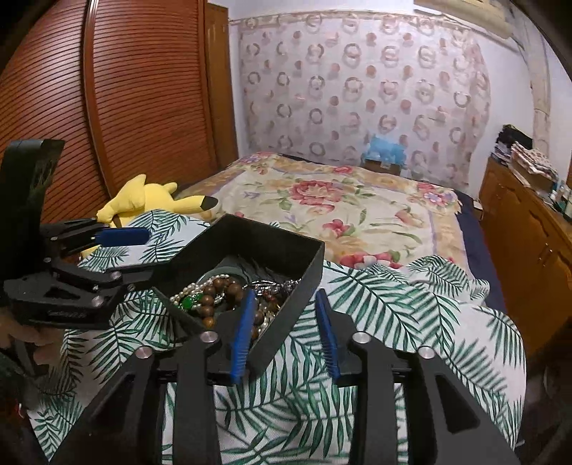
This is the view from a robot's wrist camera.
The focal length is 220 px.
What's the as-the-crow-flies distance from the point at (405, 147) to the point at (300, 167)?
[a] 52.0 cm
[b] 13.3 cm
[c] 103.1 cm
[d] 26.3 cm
c
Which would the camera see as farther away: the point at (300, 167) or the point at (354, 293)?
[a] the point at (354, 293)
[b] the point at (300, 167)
b
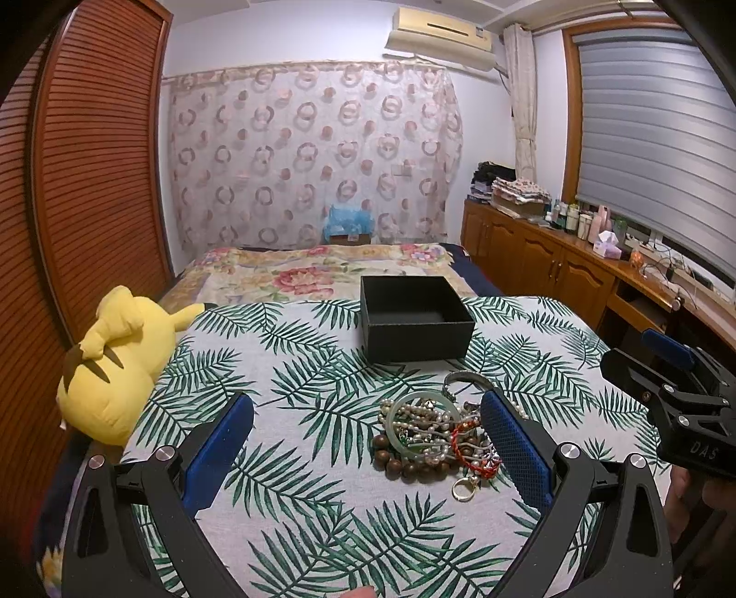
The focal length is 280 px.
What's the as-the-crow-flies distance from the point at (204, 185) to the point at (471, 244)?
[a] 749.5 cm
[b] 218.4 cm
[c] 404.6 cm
b
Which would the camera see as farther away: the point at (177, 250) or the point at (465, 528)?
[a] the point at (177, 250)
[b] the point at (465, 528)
a
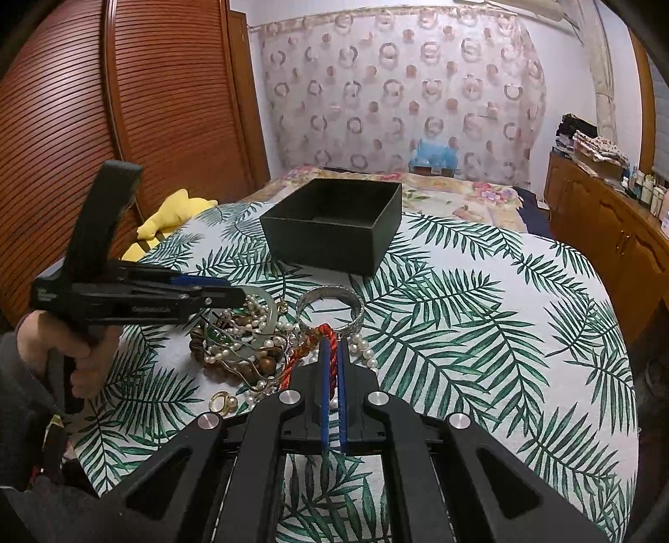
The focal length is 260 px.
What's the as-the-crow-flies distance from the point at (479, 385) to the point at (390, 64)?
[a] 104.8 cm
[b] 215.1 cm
b
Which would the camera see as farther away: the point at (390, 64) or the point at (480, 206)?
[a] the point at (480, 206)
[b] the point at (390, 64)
b
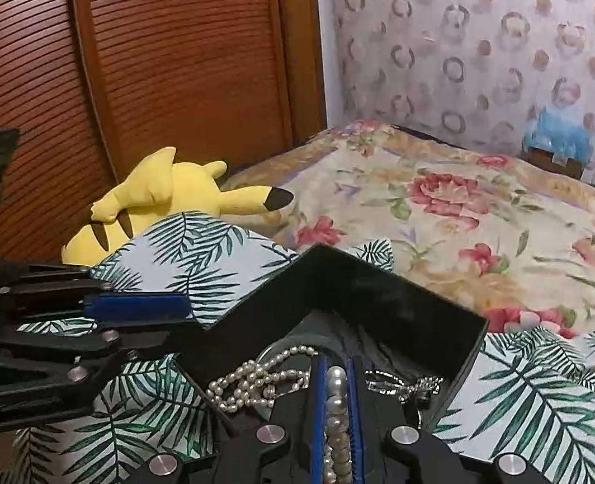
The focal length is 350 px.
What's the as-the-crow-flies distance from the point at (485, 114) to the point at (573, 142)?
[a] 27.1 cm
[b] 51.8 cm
b
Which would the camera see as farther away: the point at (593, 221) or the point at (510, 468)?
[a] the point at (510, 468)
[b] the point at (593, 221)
b
